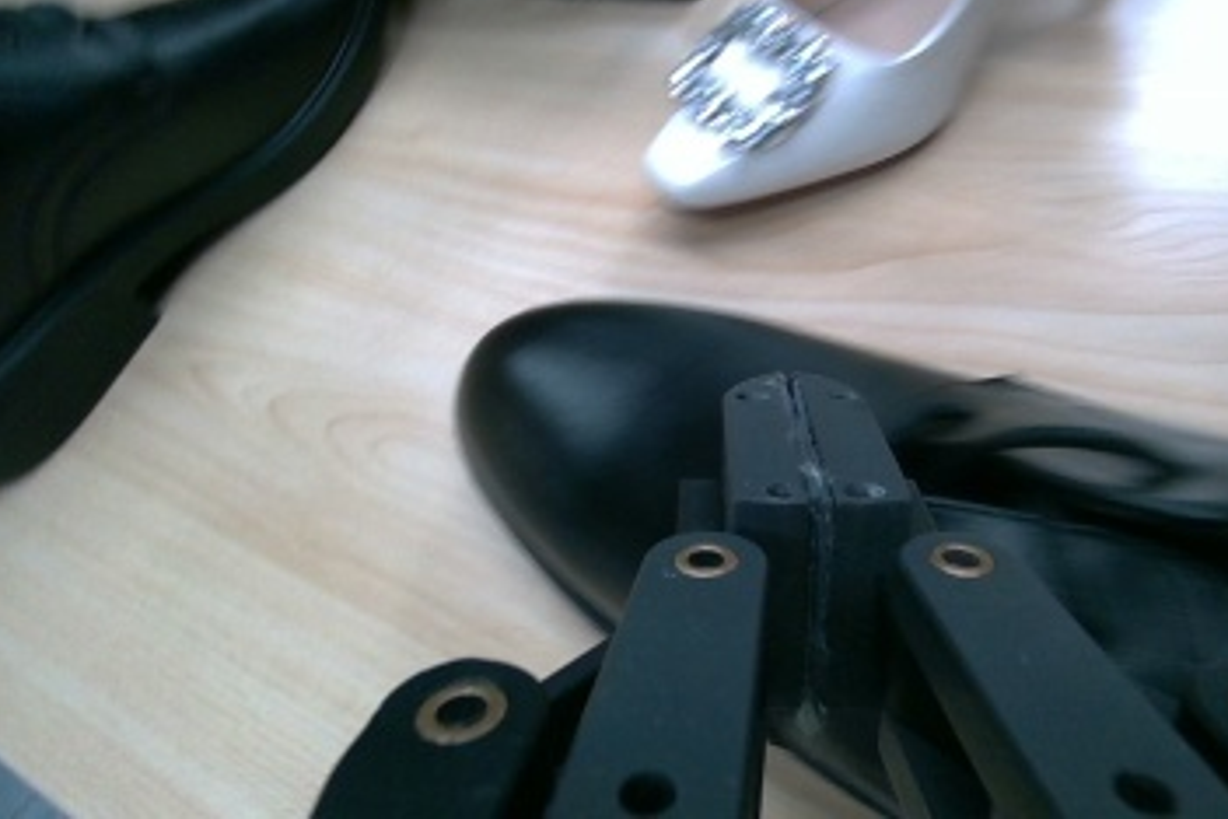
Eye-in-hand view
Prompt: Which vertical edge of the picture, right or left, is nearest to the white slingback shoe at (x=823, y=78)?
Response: right

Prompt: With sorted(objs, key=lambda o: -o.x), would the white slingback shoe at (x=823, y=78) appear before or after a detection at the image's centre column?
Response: before

